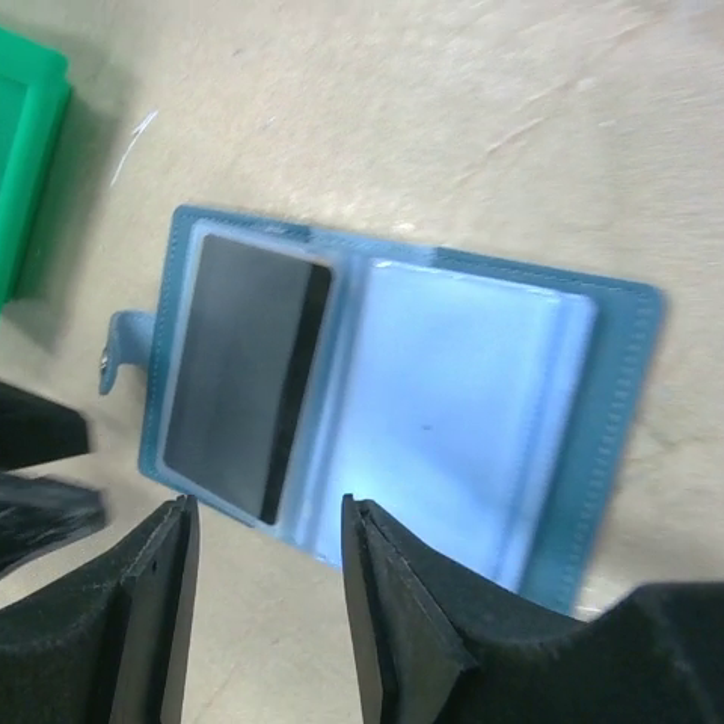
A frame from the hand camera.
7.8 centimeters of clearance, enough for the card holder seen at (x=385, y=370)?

no

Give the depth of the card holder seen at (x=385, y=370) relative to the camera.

18.6 centimeters

